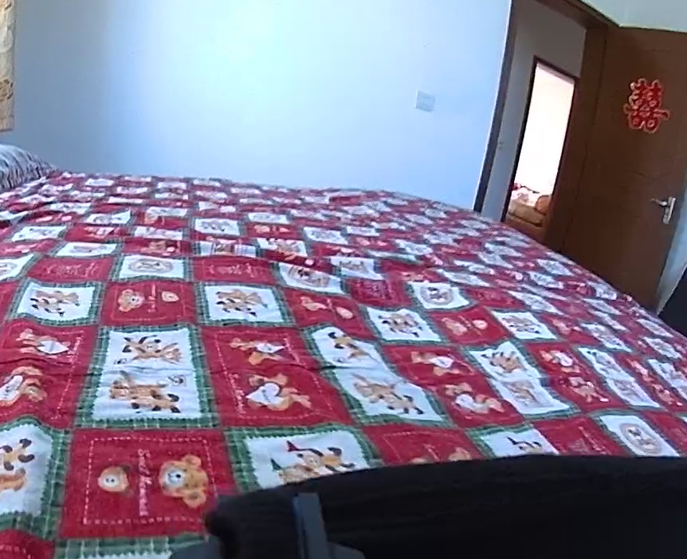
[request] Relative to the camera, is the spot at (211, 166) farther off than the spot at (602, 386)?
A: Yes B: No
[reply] A
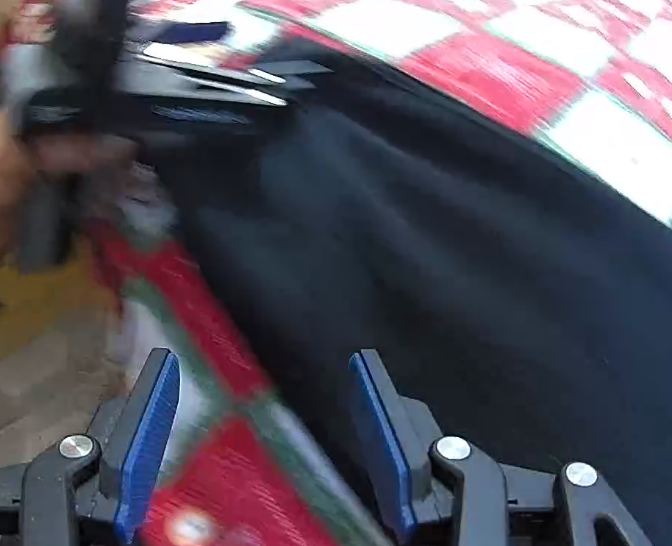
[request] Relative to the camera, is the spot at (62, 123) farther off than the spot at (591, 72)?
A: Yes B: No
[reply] B
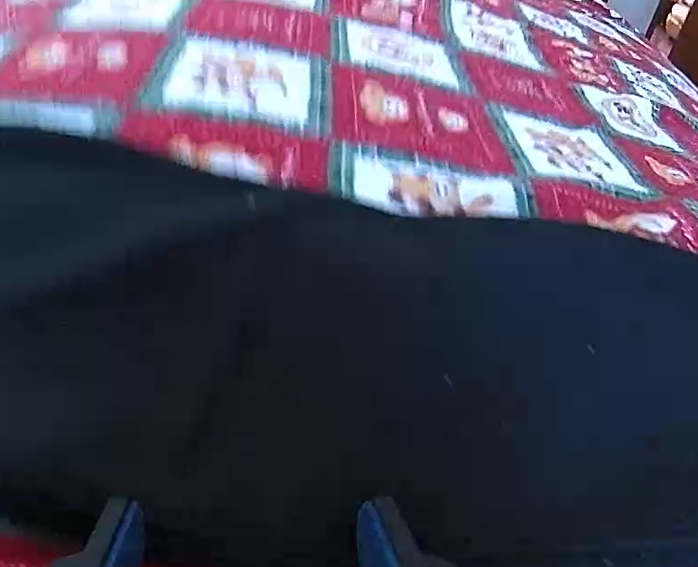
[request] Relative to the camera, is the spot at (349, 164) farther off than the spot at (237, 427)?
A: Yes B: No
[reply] A
